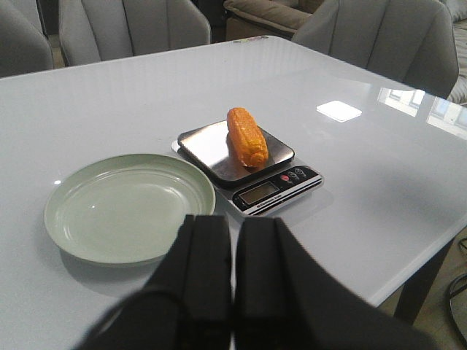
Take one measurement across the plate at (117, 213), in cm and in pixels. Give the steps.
True size ≈ 19.7 cm
Opposite edges: (45, 209), (213, 209)
Size in the image = 213 − 45 = 168 px
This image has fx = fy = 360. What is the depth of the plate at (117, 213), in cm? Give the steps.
Depth = focal length × true size / size in the image = 360 × 19.7 / 168 = 42.2 cm
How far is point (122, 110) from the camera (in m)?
0.70
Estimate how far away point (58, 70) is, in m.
0.85
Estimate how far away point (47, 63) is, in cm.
99.3
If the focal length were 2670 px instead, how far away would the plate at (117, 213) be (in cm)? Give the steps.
Depth = focal length × true size / size in the image = 2670 × 19.7 / 168 = 313.1 cm
